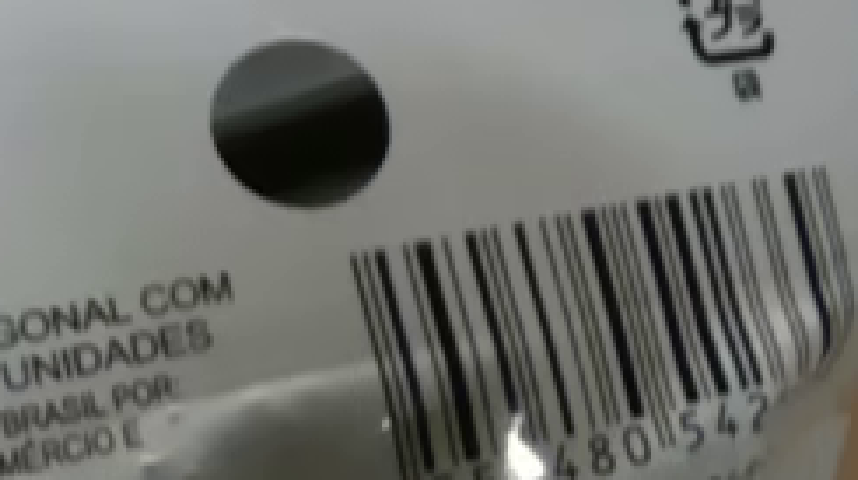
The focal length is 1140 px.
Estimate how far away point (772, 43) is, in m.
0.073
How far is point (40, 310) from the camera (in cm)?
6.0
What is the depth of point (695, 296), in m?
0.070
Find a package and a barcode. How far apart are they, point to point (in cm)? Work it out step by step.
Package: at (229, 285), depth ≈ 6.3 cm
Barcode: at (579, 320), depth ≈ 6.8 cm
Offset in the image plane ≈ 2.0 cm
Depth offset = 6.8 − 6.3 = 0.5 cm
Straight-line distance = √(offset in the image plane² + depth offset²) = √(2.0² + 0.5²) = 2.1 cm
